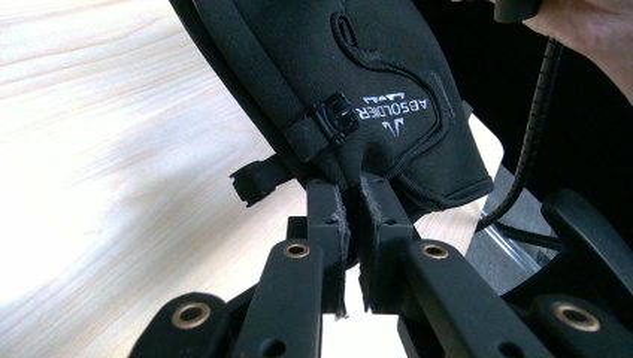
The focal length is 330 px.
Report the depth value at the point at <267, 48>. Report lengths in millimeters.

93 millimeters

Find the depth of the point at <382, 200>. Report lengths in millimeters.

89 millimeters

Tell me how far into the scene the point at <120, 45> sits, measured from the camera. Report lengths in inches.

10.5 inches

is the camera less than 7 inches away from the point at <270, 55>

yep

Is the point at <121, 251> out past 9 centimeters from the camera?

yep

